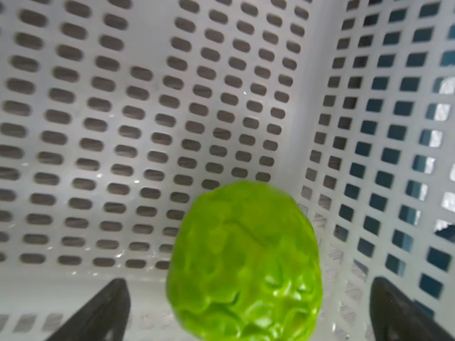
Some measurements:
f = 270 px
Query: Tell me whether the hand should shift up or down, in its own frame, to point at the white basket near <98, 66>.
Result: Up.
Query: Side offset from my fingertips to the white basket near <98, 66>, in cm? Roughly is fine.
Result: Left: 7 centimeters.
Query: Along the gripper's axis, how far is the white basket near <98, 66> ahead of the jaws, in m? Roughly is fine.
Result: 0.07 meters.
